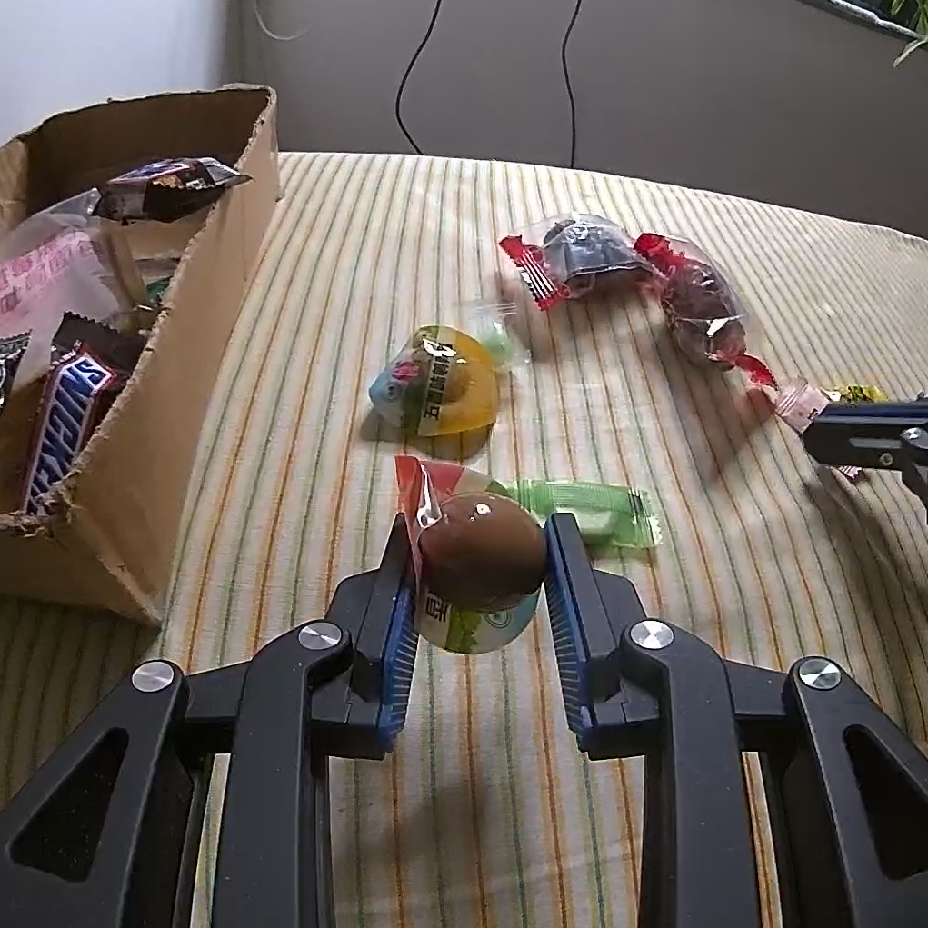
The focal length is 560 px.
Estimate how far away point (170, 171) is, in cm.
15.8
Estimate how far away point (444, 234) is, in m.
0.270
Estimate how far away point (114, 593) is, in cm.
10.6
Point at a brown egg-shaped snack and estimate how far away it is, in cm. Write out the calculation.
Location: (483, 555)
Edges: (482, 493), (482, 612)
Size in pixels = 612 - 493 = 119 px
True size ≈ 2.3 cm
Distance = focal length · true size / size in pixels = 560 · 2.3 / 119 = 10.8 cm
